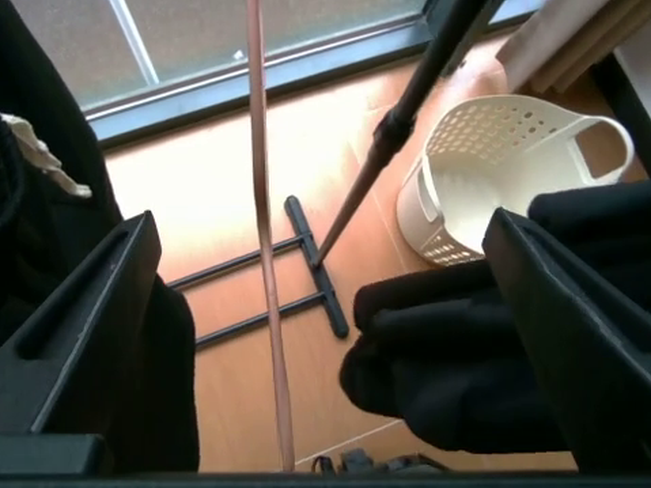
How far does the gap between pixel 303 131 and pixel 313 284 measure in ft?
1.476

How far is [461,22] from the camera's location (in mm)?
288

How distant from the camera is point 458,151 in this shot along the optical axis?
123.8 cm

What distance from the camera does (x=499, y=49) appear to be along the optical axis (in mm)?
1442

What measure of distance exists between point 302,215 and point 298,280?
0.175 meters

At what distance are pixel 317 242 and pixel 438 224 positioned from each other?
1.246ft

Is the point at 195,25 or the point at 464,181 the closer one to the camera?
the point at 195,25

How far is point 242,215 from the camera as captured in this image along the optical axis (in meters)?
1.208

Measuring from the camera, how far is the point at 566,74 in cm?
133.2

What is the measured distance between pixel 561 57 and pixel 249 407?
1252 millimetres

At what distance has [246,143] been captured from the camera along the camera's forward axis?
4.171ft

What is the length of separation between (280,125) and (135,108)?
0.407m

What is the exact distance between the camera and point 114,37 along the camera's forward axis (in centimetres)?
96.4

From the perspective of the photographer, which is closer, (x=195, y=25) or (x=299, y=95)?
(x=195, y=25)

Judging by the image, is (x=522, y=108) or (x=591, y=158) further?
(x=591, y=158)

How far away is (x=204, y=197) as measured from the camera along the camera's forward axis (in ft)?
3.953

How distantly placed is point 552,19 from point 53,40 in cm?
118.6

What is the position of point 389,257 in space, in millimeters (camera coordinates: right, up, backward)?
(175, -37, -1239)

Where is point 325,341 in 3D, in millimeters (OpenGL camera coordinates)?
(-1, -256, -1161)

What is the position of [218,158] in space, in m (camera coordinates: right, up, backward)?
(-0.303, 0.243, -1.234)

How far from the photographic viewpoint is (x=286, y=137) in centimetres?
127.5
